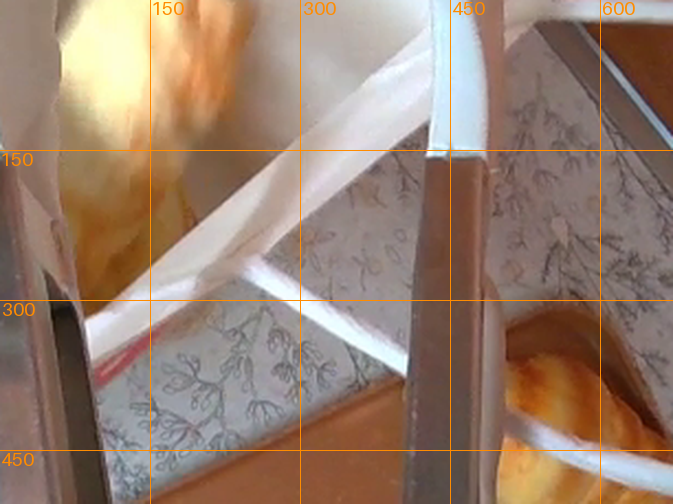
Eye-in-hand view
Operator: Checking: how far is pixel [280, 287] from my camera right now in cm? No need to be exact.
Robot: around 40 cm
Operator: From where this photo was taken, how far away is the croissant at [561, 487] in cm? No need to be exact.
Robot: around 37 cm
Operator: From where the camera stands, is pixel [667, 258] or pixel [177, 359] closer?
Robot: pixel [177, 359]
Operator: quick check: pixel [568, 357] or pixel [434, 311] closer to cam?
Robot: pixel [434, 311]
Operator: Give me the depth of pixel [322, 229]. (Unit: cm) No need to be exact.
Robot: around 43 cm
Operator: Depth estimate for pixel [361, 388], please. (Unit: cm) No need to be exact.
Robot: around 41 cm
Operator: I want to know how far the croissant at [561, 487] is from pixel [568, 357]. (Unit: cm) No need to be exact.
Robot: around 9 cm
